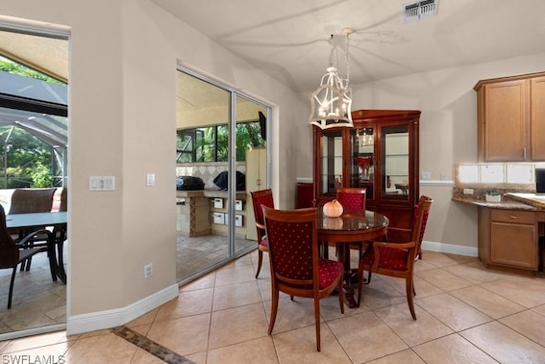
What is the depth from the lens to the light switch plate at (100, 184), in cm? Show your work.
Edges: (89, 183), (115, 183)
Physical span across the line of sight ~ 20.6 cm
Span in pixels = 115 - 89 = 26 px
Focal length ~ 250 px
Depth = focal length * physical span / span in pixels = 250 * 20.6 / 26 = 198.1 cm
